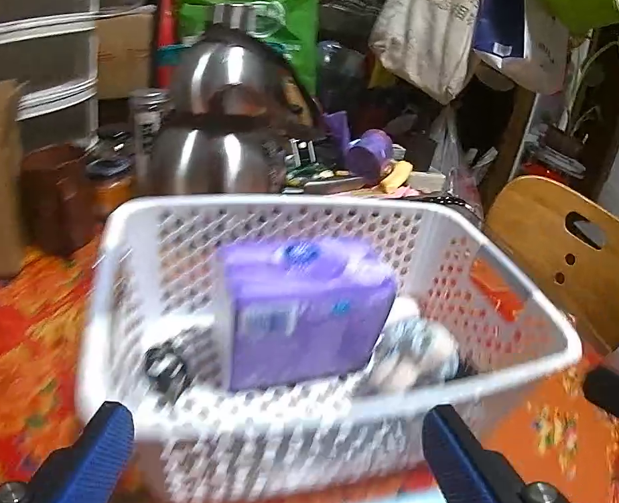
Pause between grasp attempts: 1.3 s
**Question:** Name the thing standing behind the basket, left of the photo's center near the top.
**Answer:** A shiny metal jug or kettle

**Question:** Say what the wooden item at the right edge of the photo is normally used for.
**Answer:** Sitting on

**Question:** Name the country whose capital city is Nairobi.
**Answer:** Kenya

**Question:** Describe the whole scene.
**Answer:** A white plastic basket holding a purple pack and a few other small items sits on a table with a bright orange, floral covering. Behind it is a clutter of household things, including a shiny metal vessel, jars and hanging bags. Two blue gripper fingers show at the bottom of the view.

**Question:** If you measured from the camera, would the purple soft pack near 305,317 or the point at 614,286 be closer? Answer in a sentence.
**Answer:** Between the purple soft pack near 305,317 and the point at 614,286, the lens is nearest to the purple soft pack near 305,317.

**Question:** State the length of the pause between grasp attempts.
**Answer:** 1.3 s

